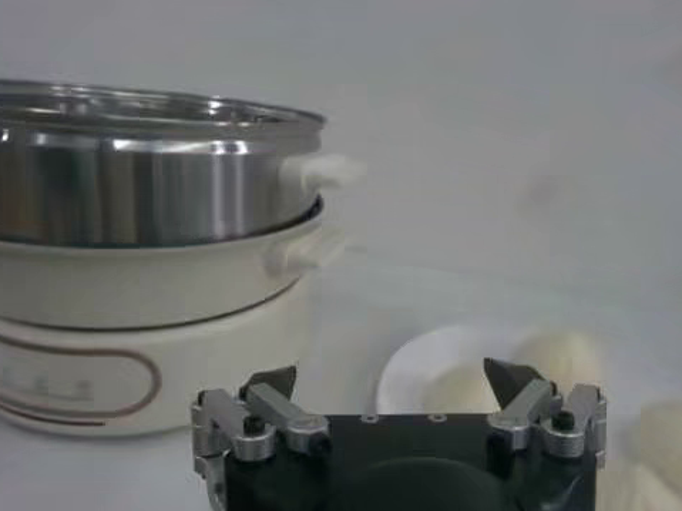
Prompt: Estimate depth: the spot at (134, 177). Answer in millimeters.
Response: 269mm

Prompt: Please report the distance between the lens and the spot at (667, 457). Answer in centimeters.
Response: 35.7cm

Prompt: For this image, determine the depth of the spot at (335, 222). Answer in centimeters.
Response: 73.8cm

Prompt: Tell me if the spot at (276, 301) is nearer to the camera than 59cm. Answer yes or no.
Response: yes

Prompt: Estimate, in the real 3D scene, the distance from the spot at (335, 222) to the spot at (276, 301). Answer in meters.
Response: 0.371m

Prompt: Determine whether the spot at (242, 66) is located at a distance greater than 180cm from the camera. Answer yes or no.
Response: no

